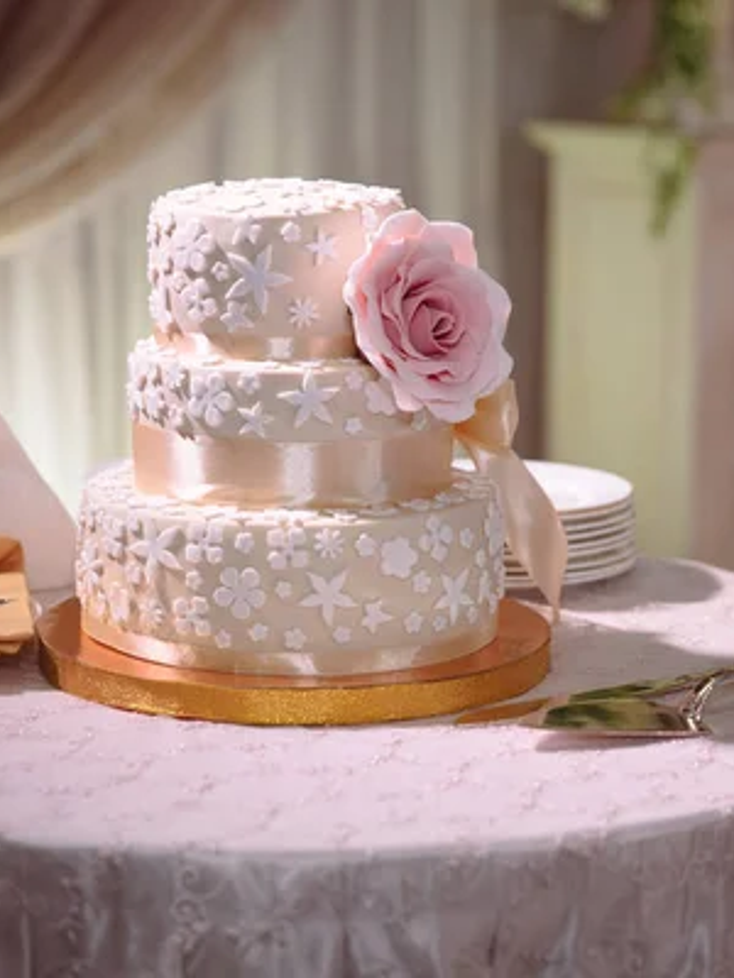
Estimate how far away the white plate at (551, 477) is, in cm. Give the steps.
Opposite edges: (453, 465), (633, 487)
True span ~ 22.9 cm
Span in pixels = sqrt((633 - 453)**2 + (487 - 465)**2) = 181 px
Focal length ~ 2010 px
Depth = focal length * true span / span in pixels = 2010 * 22.9 / 181 = 254.3 cm
